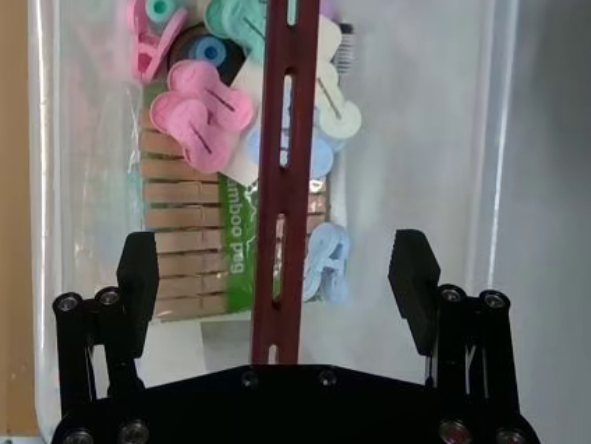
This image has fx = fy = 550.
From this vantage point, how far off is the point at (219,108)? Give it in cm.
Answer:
Maybe 31.6 cm.
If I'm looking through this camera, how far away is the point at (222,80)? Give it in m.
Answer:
0.317 m or so.
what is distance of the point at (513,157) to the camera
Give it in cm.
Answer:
About 116.0 cm from the camera.
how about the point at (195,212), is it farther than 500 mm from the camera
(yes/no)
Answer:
no
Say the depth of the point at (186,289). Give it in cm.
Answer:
35.6 cm.
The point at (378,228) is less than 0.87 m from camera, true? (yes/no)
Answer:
yes
